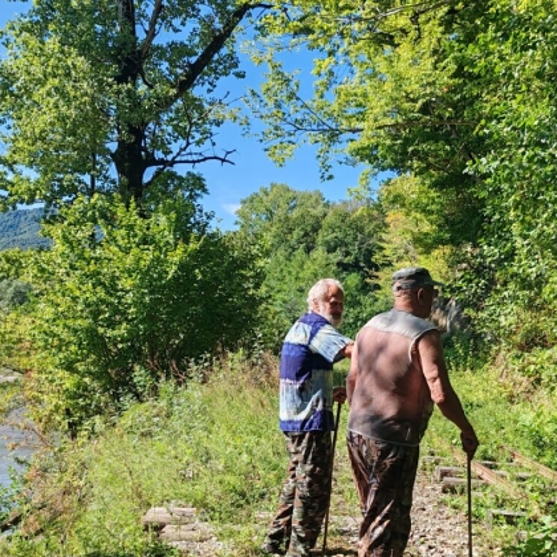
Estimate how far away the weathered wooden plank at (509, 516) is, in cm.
597.1
